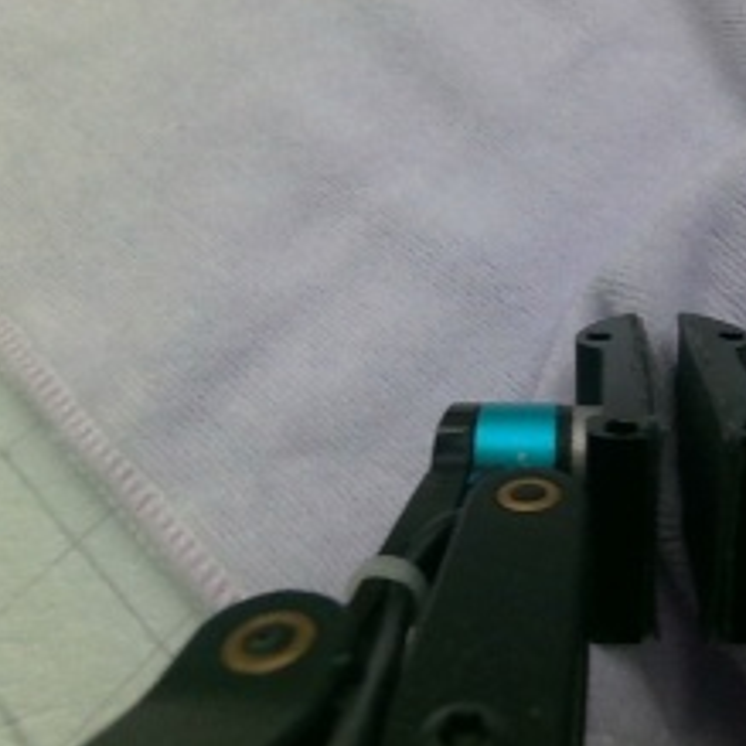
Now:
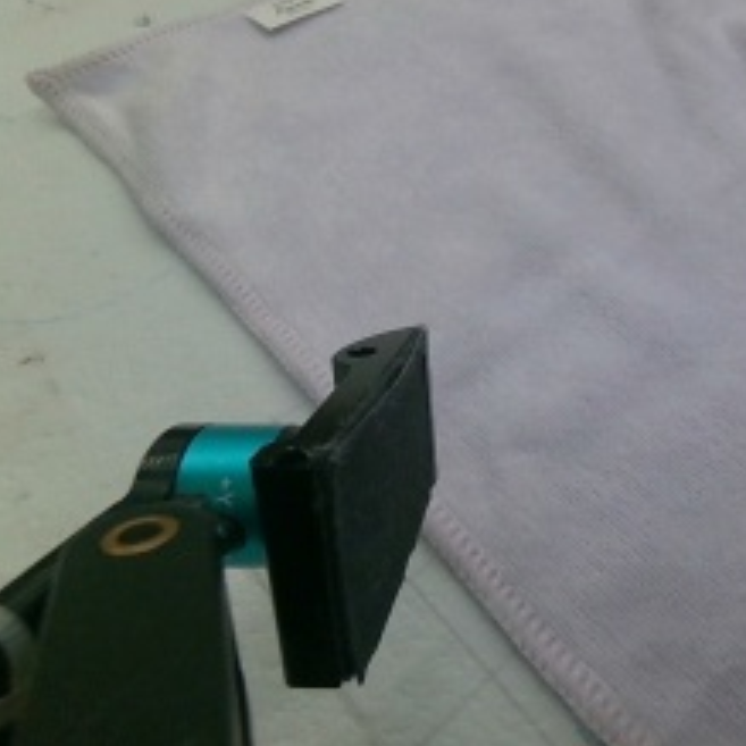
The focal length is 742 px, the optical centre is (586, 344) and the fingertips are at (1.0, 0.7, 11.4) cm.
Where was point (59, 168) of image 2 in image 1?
out of view
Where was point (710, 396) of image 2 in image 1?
[542, 352]
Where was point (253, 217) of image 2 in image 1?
out of view
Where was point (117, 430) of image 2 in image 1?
out of view
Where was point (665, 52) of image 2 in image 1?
out of view
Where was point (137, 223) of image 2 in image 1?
out of view
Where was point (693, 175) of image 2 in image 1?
[531, 52]
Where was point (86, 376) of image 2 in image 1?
out of view
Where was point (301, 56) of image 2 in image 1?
out of view
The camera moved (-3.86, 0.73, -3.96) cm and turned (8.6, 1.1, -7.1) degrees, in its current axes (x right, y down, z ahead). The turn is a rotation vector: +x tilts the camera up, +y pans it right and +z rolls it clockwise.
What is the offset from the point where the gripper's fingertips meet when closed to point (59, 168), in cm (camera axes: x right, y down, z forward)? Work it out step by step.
Match in image 1: out of view, so can't triangulate
Depth ≈ 20.6 cm
Right of the camera ≈ -14.8 cm
Down from the camera ≈ -4.9 cm
Offset = (right, down, depth) - fingertips = (-14.8, -4.9, 20.6) - (1.0, 0.7, 11.4) = (-15.8, -5.6, 9.2) cm
Is that point where the fingertips would close? no
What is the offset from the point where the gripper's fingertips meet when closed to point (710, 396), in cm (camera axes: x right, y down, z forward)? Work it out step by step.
Match in image 1: (542, 352)
Lens distortion: small
Corrected for the turn = (542, 352) rotated by (-8.6, -1.1, 7.1) degrees = (519, 458)
Parallax in x = 519 - 710 = -191 px
Pixels from centre = 519 - 586 = -67 px
Depth = (focal length * move right - pixels from centre * move ahead) / parallax = (742 * (-3.86) - (-67) * (-3.96)) / (-191) = (-2864.12 - 265.32) / (-191) = -3129.44 / (-191) = 16.4 cm
Right of the camera = (x - centre x) * depth / focal length = (710 - 586) * 16.4 / 742 = 2.7 cm
Down from the camera = (y - centre y) * depth / focal length = (396 - 344) * 16.4 / 742 = 1.1 cm
Offset = (right, down, depth) - fingertips = (2.7, 1.1, 16.4) - (1.0, 0.7, 11.4) = (1.7, 0.4, 5.0) cm
Is that point where the fingertips would close? no
